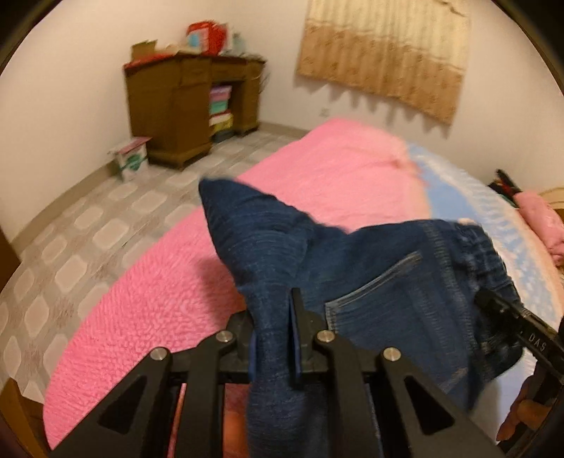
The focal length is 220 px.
Depth estimate for the bed at pixel (169, 288), please. Write 'n/a' for anything that's not in the picture.
Answer: 17.3 centimeters
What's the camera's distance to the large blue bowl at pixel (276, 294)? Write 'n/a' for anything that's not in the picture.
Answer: n/a
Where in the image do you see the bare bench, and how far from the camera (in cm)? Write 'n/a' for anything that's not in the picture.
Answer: n/a
From this vantage point, how far off is the spot at pixel (311, 265)?
Answer: 17.2 centimeters
